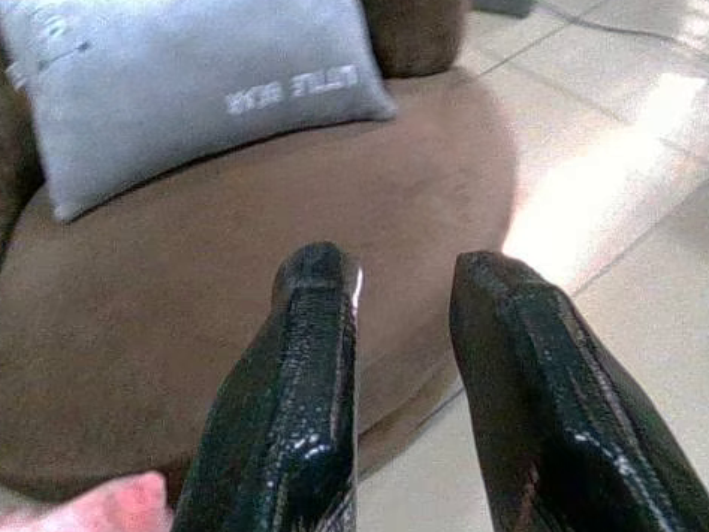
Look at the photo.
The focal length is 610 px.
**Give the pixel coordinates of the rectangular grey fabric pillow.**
(189, 57)

